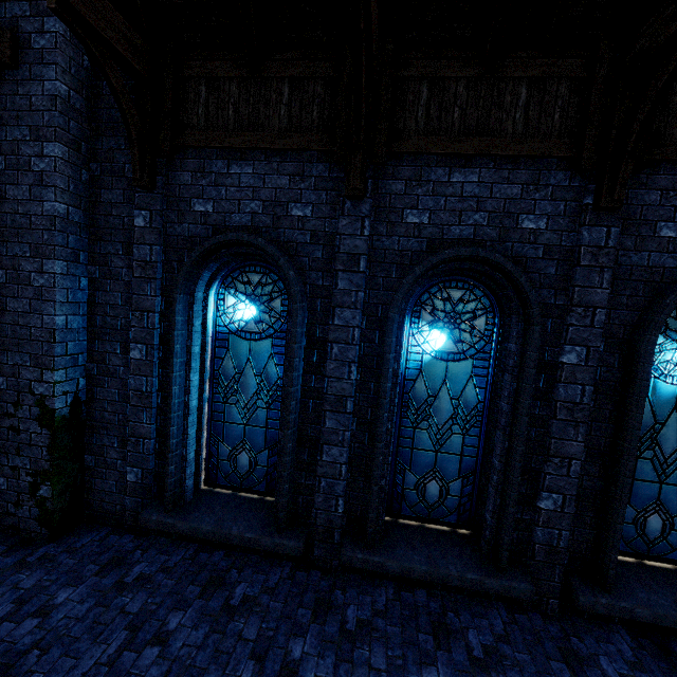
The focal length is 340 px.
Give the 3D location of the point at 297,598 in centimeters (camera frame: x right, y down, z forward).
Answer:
(-54, 344, 448)

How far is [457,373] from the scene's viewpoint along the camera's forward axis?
4.91m

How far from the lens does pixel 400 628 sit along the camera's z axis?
13.7ft

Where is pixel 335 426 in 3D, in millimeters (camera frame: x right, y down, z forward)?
(-37, 1239, 4750)

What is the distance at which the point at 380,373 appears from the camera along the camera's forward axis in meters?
4.67

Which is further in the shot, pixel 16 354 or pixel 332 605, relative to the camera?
pixel 16 354

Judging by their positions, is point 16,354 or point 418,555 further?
point 16,354

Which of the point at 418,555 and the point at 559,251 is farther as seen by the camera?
the point at 418,555

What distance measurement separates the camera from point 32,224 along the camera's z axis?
4.66m

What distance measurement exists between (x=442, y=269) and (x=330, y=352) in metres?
1.85

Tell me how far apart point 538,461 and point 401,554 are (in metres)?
2.22

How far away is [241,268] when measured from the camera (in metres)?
5.23

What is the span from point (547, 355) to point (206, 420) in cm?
510

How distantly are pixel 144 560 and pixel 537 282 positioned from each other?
6.64m

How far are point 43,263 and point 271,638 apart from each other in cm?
564

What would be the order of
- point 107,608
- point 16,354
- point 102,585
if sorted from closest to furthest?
1. point 107,608
2. point 102,585
3. point 16,354

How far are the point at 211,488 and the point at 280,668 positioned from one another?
2697mm

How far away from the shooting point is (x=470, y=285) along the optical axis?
4.78m

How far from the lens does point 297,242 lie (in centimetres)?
468

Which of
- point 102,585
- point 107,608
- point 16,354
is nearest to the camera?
point 107,608

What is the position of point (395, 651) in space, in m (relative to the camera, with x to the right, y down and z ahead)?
(0.65, 3.60, 3.90)

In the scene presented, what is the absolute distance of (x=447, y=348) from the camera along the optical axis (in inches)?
193

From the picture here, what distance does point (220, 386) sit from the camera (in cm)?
544
